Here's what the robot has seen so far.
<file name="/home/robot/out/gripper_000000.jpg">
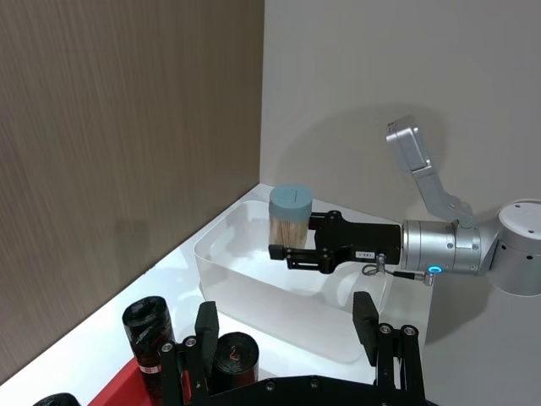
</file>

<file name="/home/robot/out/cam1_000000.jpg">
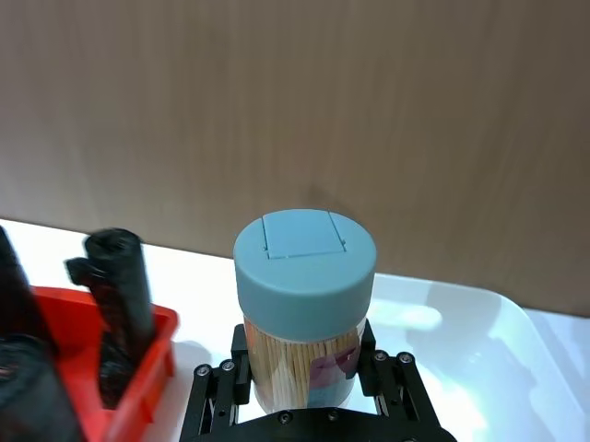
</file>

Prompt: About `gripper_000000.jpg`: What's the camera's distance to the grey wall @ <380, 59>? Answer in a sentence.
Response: It's 688 millimeters away.

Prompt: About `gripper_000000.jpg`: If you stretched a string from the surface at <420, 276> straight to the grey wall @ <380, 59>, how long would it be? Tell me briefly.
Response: About 488 millimeters.

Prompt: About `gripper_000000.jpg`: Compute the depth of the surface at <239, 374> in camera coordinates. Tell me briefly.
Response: 301 millimeters or so.

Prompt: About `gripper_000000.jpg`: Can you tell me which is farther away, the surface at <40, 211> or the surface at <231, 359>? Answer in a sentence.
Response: The more distant is the surface at <40, 211>.

